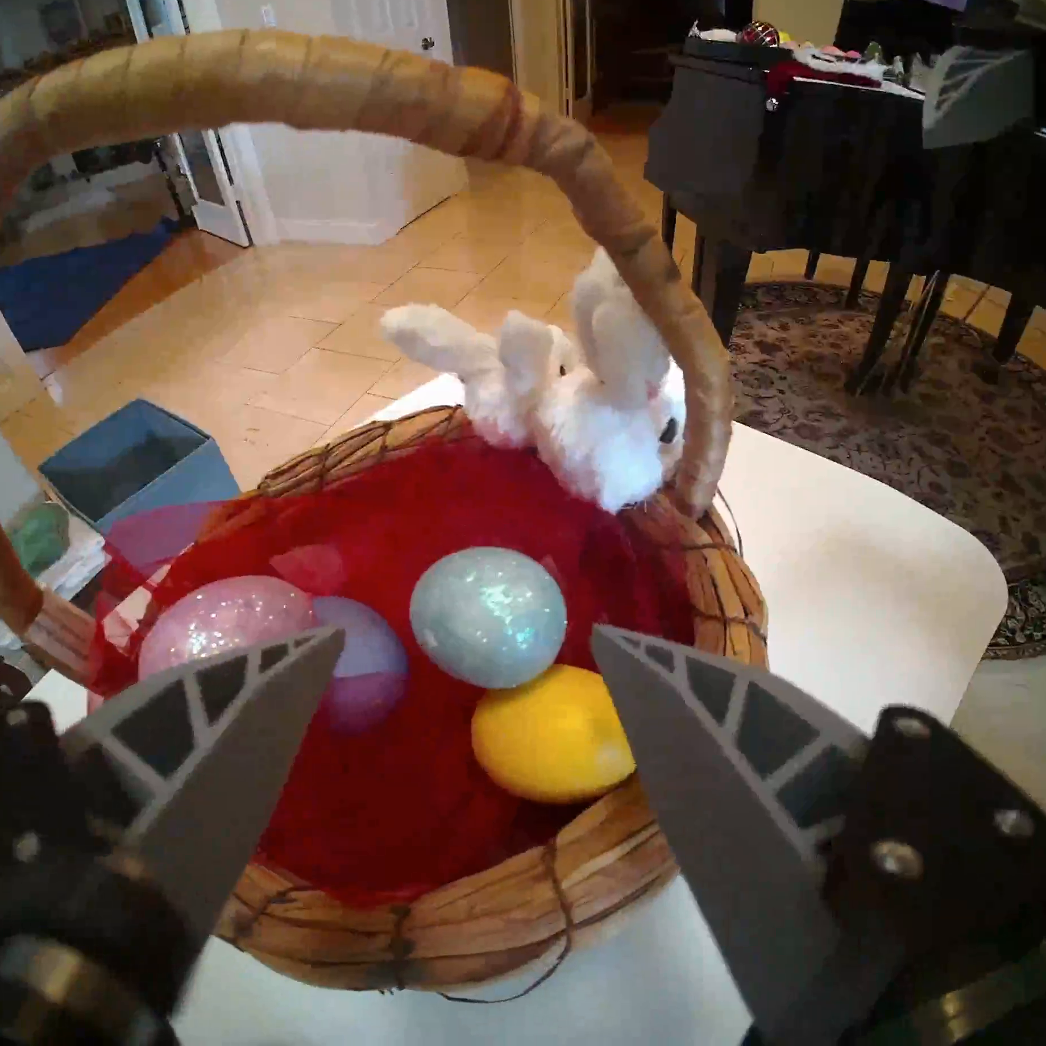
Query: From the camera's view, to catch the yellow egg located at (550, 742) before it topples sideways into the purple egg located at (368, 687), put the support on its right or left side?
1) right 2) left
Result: 2
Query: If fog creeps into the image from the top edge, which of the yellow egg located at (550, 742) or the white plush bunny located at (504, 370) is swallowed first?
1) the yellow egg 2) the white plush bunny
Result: 2
